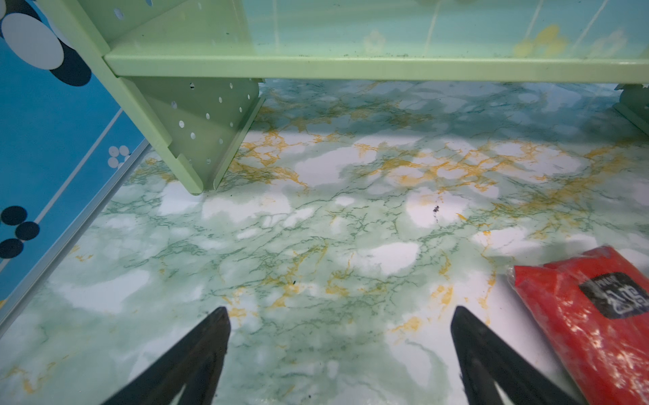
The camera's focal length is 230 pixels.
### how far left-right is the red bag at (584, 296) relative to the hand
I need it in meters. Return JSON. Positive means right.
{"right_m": 0.146}

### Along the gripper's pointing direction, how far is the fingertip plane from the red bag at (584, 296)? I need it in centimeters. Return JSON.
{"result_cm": 3.0}

